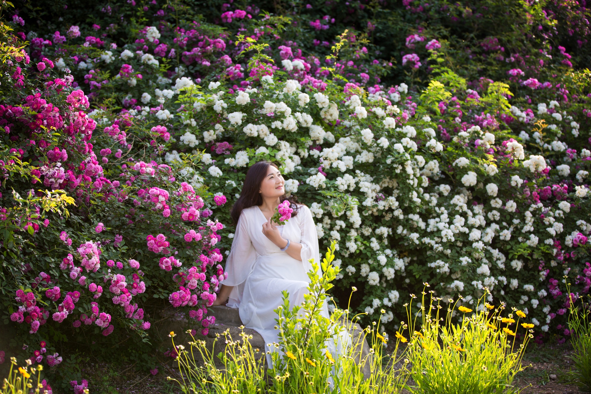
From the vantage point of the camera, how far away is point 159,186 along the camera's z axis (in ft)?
10.8

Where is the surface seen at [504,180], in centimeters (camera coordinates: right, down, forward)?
(219, -17, 490)

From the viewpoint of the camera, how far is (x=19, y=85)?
2965 mm

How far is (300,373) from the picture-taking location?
2.19 metres

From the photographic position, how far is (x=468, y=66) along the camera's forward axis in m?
6.76

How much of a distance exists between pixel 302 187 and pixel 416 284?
1510 mm

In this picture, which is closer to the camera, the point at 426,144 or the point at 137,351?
the point at 137,351

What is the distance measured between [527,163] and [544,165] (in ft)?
0.65

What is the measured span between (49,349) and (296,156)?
8.51 feet

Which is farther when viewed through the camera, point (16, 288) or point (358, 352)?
point (358, 352)

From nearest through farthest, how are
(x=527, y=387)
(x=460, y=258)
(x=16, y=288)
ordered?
1. (x=16, y=288)
2. (x=527, y=387)
3. (x=460, y=258)

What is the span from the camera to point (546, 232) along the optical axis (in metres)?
4.73

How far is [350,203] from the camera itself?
410cm

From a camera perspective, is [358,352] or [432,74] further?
[432,74]

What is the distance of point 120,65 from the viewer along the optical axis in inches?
219

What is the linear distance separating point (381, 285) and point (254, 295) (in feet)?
4.72

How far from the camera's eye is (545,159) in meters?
5.77

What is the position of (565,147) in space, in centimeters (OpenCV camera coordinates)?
(323, -60, 563)

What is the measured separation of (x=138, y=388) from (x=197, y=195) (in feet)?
4.35

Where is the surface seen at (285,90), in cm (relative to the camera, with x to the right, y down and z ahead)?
(-10, -103, 454)

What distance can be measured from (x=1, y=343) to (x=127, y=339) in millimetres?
914

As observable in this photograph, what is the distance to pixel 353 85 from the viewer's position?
496cm

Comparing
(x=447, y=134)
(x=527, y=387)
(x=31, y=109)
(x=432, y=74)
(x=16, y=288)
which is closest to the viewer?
(x=16, y=288)
